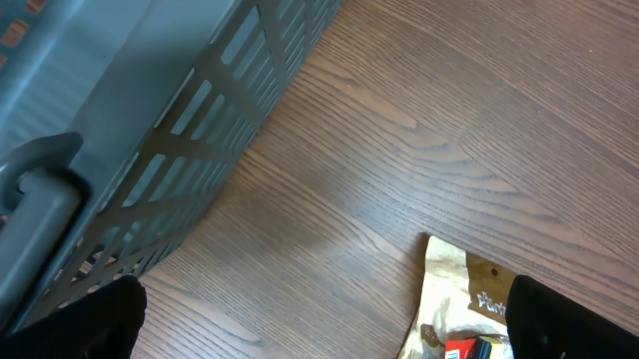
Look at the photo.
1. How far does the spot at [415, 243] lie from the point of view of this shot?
Looks like 344mm.
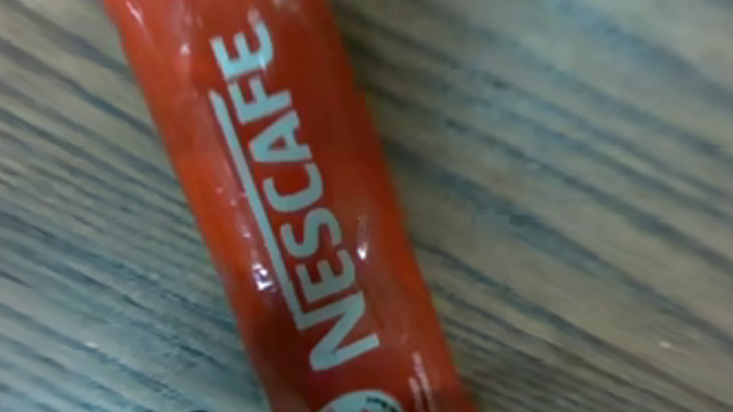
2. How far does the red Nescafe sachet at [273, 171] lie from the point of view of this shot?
Looks like 92mm.
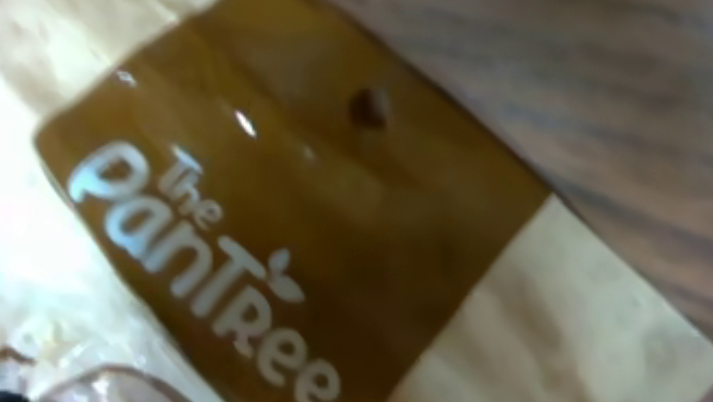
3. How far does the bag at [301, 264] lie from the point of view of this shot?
Looks like 123mm.
